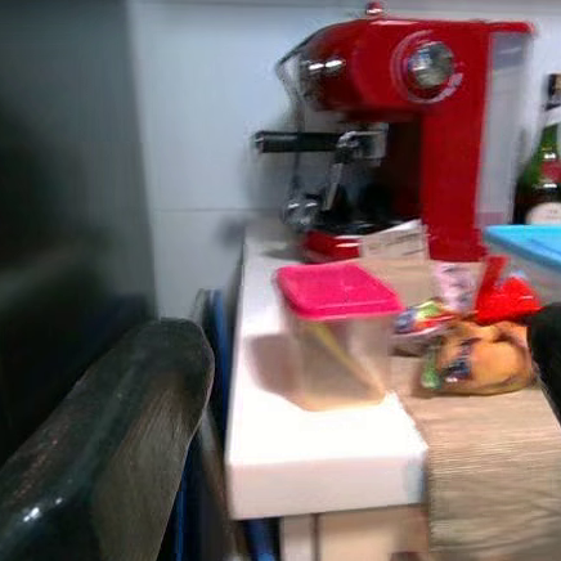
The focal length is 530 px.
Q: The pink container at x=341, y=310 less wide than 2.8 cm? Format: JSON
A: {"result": false}
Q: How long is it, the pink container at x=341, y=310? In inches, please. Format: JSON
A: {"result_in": 3.3}
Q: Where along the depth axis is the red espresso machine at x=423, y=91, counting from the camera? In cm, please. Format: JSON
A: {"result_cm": 53.8}
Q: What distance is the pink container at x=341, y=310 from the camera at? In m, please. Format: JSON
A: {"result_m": 0.267}
